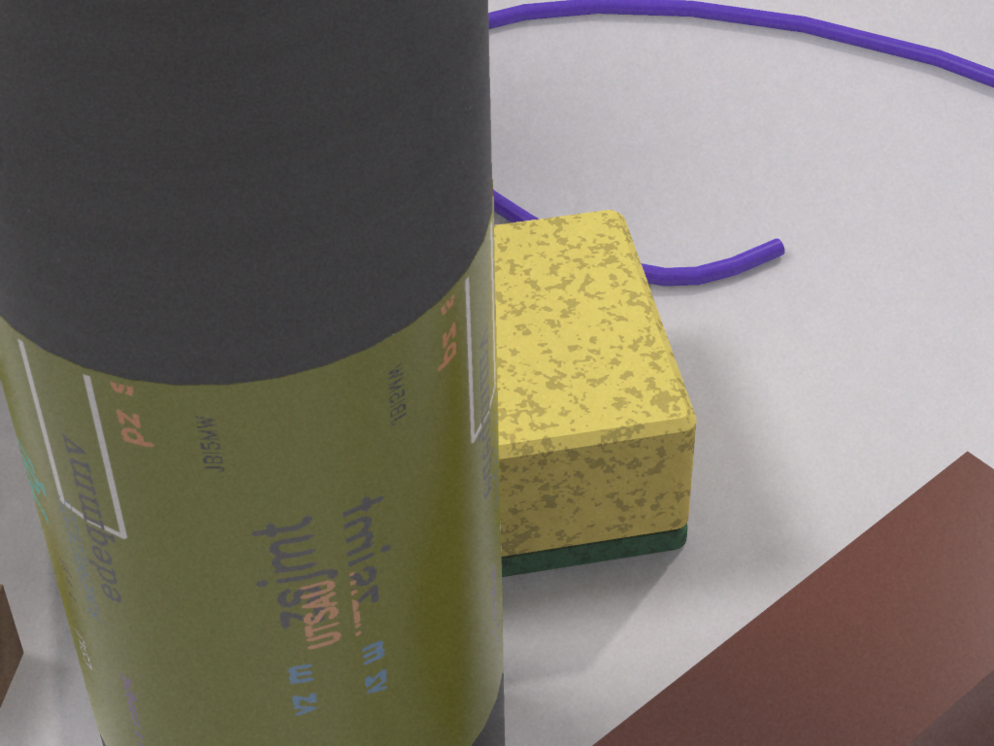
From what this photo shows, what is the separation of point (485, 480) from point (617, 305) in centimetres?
12.3

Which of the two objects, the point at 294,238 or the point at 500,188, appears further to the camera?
the point at 500,188

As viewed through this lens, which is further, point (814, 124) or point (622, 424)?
point (814, 124)

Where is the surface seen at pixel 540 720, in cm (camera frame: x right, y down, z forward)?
(0.9, 7.1, 40.0)

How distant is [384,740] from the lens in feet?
1.064

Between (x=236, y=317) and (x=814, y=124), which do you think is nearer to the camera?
(x=236, y=317)

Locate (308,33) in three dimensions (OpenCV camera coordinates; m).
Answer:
(-0.022, -0.040, 0.231)

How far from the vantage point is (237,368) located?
256 millimetres

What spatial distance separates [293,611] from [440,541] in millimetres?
25

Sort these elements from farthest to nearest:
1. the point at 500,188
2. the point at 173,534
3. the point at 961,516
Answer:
the point at 500,188 > the point at 961,516 > the point at 173,534

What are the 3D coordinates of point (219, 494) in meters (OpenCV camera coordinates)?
(-0.039, 0.017, 0.273)

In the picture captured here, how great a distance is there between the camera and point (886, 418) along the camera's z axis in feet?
1.501

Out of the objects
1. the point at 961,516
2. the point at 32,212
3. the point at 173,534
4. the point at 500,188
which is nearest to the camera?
the point at 32,212

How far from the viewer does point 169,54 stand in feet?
0.745

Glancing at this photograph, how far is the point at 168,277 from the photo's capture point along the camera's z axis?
0.802 feet

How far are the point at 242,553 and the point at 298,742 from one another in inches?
1.90

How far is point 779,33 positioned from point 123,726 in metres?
0.317

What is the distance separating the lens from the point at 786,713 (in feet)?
1.174

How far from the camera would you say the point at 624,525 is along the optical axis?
0.420 m

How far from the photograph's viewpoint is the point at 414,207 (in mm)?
253

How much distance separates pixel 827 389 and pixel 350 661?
0.192 m

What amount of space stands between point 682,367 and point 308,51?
0.251 m

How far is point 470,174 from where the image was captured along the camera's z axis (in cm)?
26.4
